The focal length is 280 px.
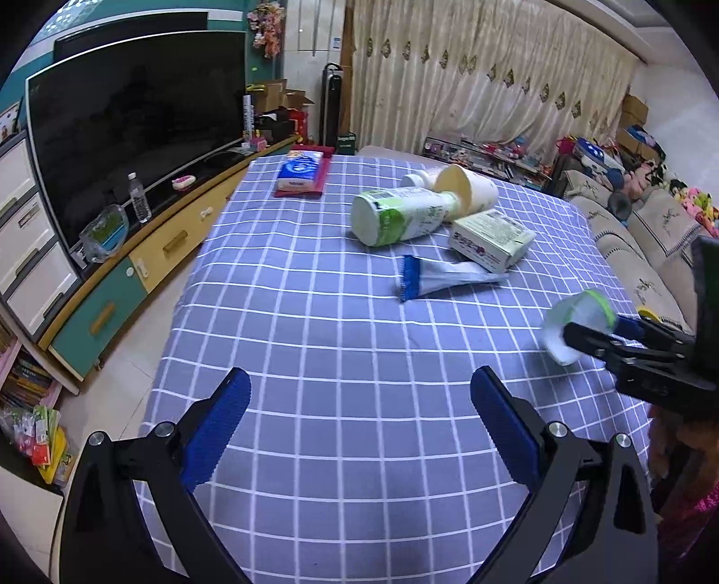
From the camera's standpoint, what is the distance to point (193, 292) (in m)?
0.22

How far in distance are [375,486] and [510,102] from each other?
3.08 meters

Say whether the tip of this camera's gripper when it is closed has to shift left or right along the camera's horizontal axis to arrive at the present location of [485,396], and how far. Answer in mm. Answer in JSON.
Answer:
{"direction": "right", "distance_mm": 49}

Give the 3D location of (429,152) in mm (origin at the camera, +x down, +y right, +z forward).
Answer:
(-1355, 681, 2297)

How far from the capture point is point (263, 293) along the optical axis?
0.770 feet

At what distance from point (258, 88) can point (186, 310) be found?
6.500 ft

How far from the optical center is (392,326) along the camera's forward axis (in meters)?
0.22

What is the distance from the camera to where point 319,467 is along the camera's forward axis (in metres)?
0.14

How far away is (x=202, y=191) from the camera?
117.2 centimetres

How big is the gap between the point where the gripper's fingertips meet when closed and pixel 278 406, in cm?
7.6

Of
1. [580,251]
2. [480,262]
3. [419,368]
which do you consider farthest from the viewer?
[580,251]

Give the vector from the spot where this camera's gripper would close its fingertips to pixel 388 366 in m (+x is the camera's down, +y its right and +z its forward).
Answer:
(0.017, 0.023, 0.069)

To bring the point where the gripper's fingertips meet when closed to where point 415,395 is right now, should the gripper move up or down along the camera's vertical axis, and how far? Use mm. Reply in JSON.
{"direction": "down", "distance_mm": 35}

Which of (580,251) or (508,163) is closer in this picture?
(580,251)

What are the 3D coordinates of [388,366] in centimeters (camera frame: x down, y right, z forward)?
(5.2, 2.3, 19.9)

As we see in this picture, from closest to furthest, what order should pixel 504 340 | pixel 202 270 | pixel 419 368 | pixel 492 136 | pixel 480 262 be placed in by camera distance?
pixel 419 368 < pixel 504 340 < pixel 202 270 < pixel 480 262 < pixel 492 136

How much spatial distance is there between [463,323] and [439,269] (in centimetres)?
5.2

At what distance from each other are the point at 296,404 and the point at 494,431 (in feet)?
0.42

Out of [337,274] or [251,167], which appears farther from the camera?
[251,167]

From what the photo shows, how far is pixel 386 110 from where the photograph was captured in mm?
2330

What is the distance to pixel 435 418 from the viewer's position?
17.3 centimetres

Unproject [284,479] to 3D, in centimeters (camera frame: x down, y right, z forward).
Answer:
(11.1, -4.4, 13.6)

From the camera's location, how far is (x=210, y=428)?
2.82 inches

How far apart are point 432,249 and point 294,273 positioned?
0.15 metres

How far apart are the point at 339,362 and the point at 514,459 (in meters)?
0.15

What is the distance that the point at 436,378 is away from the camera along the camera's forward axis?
0.19m

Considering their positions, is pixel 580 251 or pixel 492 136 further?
pixel 492 136
